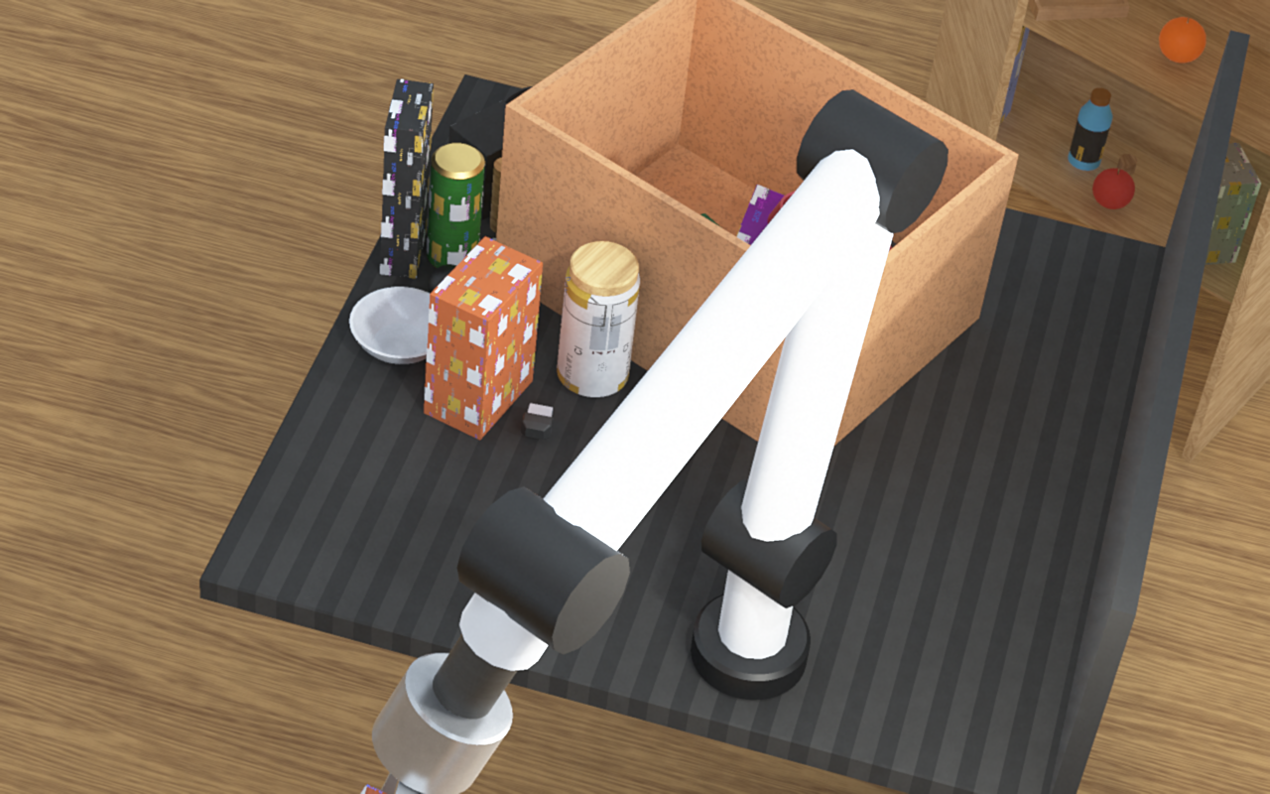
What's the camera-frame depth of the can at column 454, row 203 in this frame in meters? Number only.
2.79
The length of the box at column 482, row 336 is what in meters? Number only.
0.19
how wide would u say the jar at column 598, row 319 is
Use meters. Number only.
0.07
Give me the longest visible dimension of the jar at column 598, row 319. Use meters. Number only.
0.16
